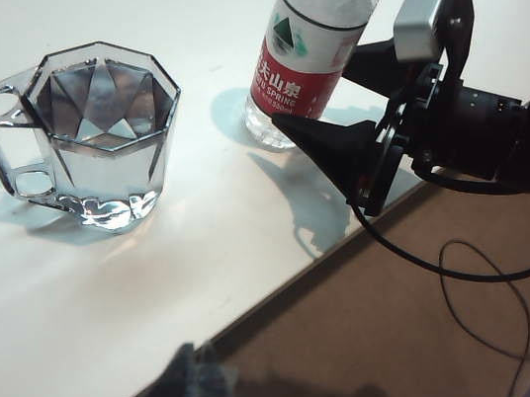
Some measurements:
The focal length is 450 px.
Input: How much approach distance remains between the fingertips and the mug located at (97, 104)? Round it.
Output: 8 in
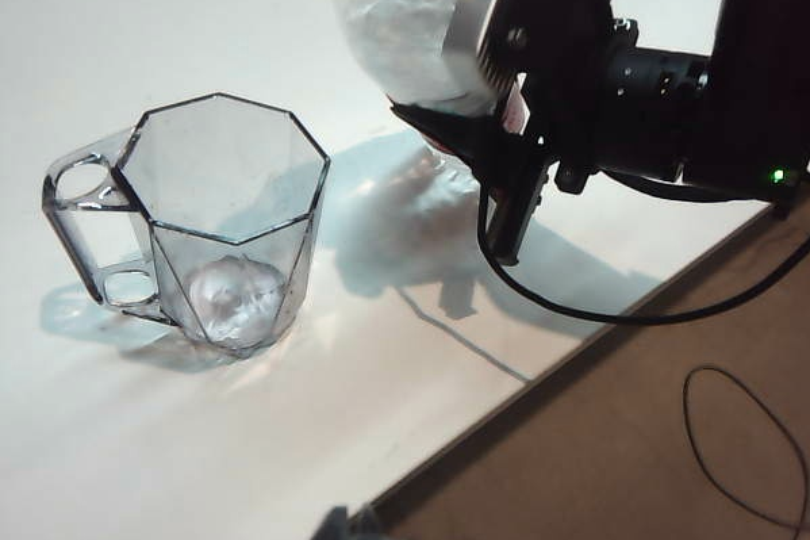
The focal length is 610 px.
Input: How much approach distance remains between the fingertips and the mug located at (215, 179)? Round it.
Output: 8 in
